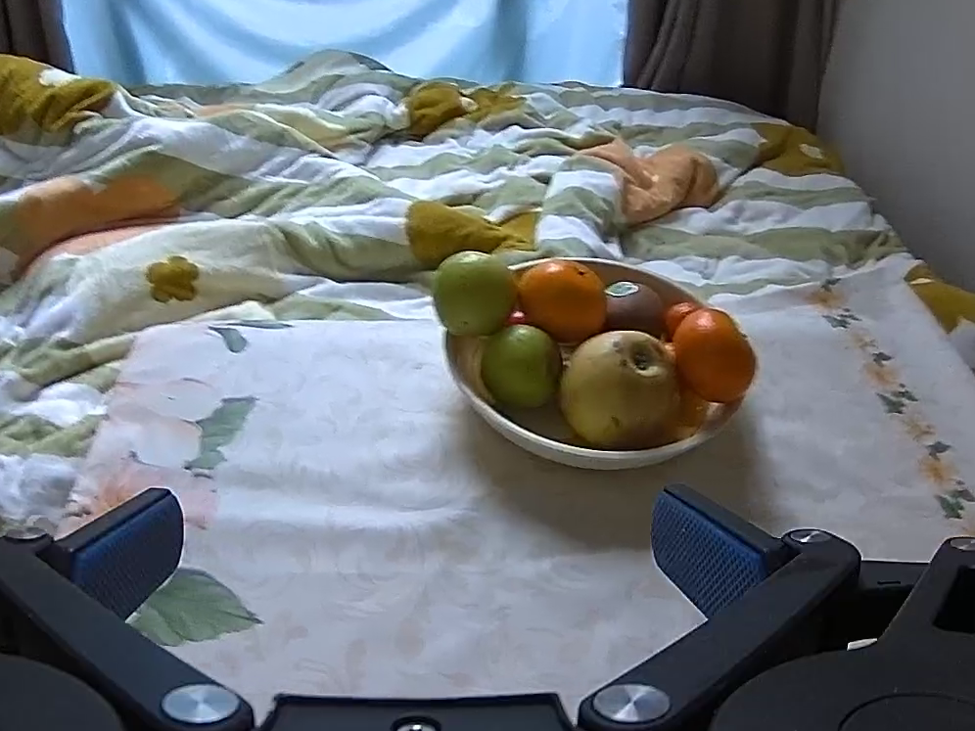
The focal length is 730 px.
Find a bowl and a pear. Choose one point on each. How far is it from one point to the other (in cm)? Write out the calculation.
Bowl: at (542, 433), depth: about 42.0 cm
Pear: at (619, 380), depth: about 38.3 cm
Gap in the image plane: about 4.9 cm
Depth gap = 42.0 - 38.3 = 3.7 cm
Total distance = sqrt(gap in the image plane^2 + depth gap^2) = sqrt(4.9^2 + 3.7^2) = 6.1 cm
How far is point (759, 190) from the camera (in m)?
1.005
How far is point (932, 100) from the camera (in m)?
0.964
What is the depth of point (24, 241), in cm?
89.6
